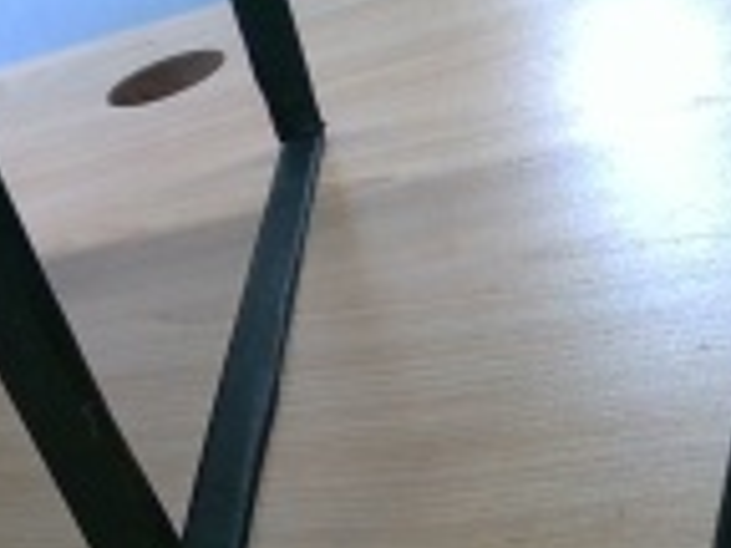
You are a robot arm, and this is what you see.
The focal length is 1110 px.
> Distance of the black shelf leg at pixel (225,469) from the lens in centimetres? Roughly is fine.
21
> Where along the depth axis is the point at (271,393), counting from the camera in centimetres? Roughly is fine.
23
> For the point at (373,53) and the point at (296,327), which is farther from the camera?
point at (373,53)
